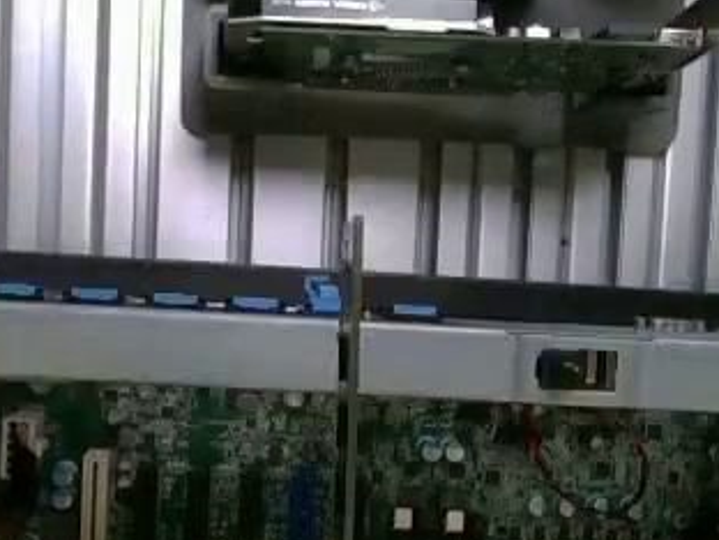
[request] does pixel (667, 294) exceed 90 centimetres in distance from the camera
[reply] No.
[request] For this photo, is pixel (369, 21) or pixel (588, 86) closer to the camera?
[reply] Pixel (369, 21).
[request] Depth reading at pixel (637, 527) (cm)? No need to be exact.
[reply] 38 centimetres.
[request] What is the Euclidean distance between pixel (623, 416) and pixel (217, 47) (cm)? No need to be exact.
[reply] 22 centimetres.
[request] From pixel (369, 21), how far is pixel (637, 527) (cm)? No need to be exact.
[reply] 23 centimetres.
[request] Pixel (623, 416) — depth (cm)? No need to be exact.
[reply] 38 centimetres.
[request] Report the depth value at pixel (395, 455). Answer in cm. No need to be exact.
[reply] 37 centimetres.
[request] What depth would a depth sensor at the camera report for pixel (217, 47) (cm)? No need to be exact.
[reply] 34 centimetres.
